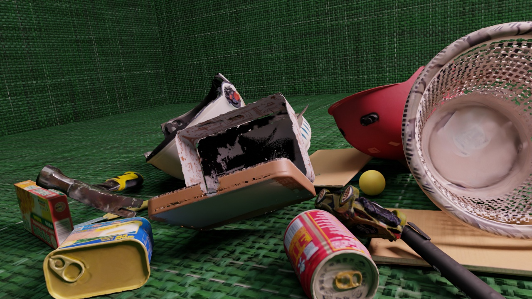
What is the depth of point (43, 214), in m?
0.550
